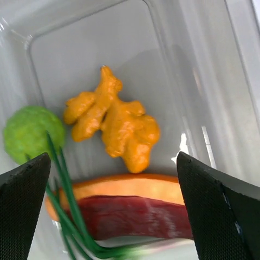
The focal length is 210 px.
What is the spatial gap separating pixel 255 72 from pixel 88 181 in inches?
9.56

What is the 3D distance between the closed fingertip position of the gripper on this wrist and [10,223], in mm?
76

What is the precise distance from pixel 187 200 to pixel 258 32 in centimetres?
23.0

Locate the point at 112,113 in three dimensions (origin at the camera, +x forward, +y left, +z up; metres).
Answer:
(0.257, 0.022, 0.020)

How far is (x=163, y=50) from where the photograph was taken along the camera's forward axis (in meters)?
0.267

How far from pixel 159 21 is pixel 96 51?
8.8 cm

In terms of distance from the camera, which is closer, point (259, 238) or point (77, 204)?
point (259, 238)

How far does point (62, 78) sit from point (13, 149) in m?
0.117

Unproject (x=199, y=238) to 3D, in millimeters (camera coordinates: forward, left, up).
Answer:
(111, -35, -56)

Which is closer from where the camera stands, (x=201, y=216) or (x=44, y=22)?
(x=201, y=216)

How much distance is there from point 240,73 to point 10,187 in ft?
0.876

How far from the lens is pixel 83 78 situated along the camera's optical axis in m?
0.283

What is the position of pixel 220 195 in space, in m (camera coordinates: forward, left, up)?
(0.089, -0.037, -0.027)

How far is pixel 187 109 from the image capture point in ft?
0.884

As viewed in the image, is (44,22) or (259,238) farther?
(44,22)

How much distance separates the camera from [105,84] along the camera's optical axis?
0.256 meters

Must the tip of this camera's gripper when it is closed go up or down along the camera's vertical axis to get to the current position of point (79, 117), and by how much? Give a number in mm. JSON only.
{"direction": "up", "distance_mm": 32}

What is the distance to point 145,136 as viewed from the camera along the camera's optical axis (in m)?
0.249

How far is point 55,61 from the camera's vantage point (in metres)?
0.287

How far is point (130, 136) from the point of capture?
0.251 m

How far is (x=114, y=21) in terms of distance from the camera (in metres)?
0.271

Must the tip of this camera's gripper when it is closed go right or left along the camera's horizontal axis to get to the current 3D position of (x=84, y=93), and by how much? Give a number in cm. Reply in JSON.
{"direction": "left", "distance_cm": 4.3}

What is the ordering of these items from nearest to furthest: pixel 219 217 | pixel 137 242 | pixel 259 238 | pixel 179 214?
pixel 259 238 → pixel 219 217 → pixel 179 214 → pixel 137 242

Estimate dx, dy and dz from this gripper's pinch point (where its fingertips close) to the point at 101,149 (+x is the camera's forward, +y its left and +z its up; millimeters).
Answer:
(136, 26, -10)

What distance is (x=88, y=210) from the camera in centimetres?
26.7

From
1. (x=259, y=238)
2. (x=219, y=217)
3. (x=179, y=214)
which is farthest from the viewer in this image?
(x=179, y=214)

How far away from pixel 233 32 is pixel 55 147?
9.83 inches
